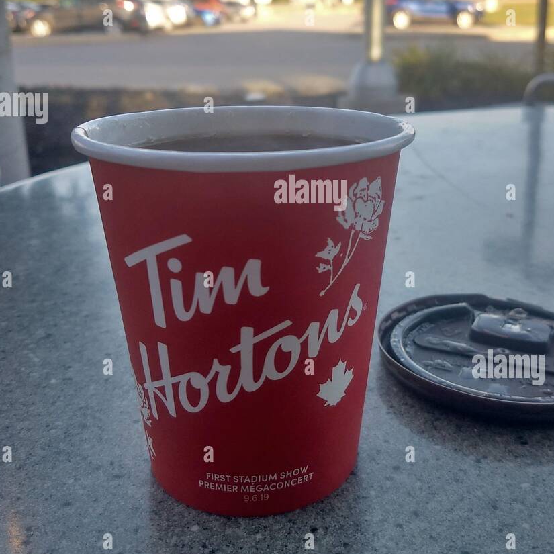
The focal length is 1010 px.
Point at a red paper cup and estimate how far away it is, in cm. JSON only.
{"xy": [246, 294], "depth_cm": 24.1}
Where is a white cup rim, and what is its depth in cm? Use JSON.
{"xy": [239, 121], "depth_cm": 28.9}
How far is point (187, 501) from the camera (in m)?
0.269
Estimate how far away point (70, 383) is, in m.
0.335
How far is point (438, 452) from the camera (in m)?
0.292
